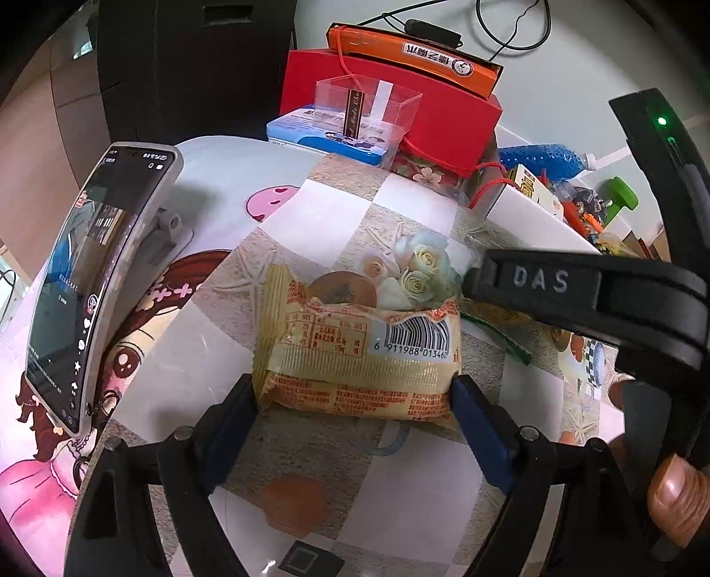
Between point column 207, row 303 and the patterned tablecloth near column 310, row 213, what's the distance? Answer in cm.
Close to 9.3cm.

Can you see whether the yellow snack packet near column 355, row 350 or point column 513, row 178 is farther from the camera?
Farther: point column 513, row 178

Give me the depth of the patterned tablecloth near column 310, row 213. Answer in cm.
That's 17.5cm.

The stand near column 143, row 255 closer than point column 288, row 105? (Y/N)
Y

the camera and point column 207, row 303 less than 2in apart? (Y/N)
N

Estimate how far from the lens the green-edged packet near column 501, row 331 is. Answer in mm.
160mm from the camera.

